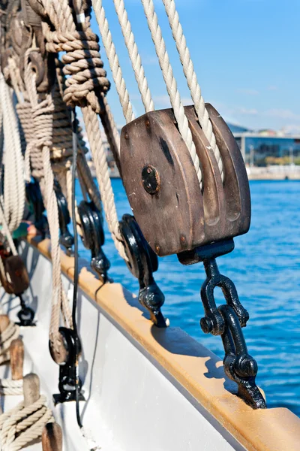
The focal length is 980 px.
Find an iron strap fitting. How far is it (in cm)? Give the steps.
Position in the image: (142, 268)
Endpoints: (126, 214), (160, 325)
Size in pixels = sqrt((160 - 126)^2 + (325 - 214)^2) = 116 px
Real size ≈ 28.4 cm
Depth = focal length * real size / size in pixels = 980 * 28.4 / 116 = 239.9 cm
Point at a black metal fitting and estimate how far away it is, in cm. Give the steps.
Position in the image: (226, 320)
Endpoints: (202, 246), (253, 407)
Size in pixels = sqrt((253 - 202)^2 + (407 - 246)^2) = 169 px
Real size ≈ 33.7 cm
Depth = focal length * real size / size in pixels = 980 * 33.7 / 169 = 195.4 cm
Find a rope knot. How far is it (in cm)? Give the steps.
Position in the image: (80, 67)
Endpoints: (68, 31), (97, 112)
Size in pixels = sqrt((97 - 68)^2 + (112 - 31)^2) = 86 px
Real size ≈ 20.9 cm
Depth = focal length * real size / size in pixels = 980 * 20.9 / 86 = 238.2 cm
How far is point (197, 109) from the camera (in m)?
1.968
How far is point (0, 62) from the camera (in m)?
3.197
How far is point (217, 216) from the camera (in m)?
1.960
